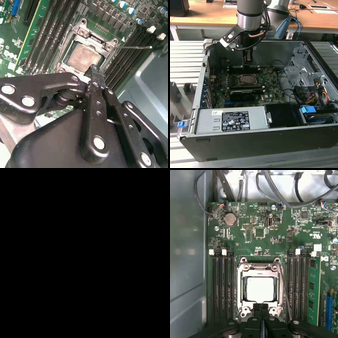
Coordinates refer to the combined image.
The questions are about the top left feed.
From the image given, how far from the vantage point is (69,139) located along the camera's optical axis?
0.213ft

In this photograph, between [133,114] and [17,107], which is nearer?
[17,107]

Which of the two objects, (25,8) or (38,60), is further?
(38,60)

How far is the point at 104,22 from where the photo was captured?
0.644 feet

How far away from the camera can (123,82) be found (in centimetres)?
25.0

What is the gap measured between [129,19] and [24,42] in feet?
0.481

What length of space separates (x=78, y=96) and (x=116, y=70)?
0.462 feet

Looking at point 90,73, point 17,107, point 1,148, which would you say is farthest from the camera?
point 1,148

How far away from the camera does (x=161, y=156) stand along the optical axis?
0.273 feet

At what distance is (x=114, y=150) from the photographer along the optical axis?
0.233ft

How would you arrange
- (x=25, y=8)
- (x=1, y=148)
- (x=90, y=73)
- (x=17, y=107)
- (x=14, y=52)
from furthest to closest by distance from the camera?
(x=1, y=148) → (x=14, y=52) → (x=25, y=8) → (x=90, y=73) → (x=17, y=107)

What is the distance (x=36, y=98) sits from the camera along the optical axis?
74mm

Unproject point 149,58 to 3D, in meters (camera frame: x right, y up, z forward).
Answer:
(0.108, 0.042, 0.227)

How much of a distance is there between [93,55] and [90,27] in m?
0.041

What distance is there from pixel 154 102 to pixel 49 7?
18.6cm

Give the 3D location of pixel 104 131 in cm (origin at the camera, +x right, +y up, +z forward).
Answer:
(1.0, -2.4, 7.1)

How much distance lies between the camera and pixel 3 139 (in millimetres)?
66

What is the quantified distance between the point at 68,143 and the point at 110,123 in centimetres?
3.7

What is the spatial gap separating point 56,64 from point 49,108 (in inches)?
5.34

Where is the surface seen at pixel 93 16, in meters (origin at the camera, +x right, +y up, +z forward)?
(0.013, 0.094, 0.192)

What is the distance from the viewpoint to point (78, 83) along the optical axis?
0.110 m

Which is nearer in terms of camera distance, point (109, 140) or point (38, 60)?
point (109, 140)

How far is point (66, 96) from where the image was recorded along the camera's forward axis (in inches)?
4.24
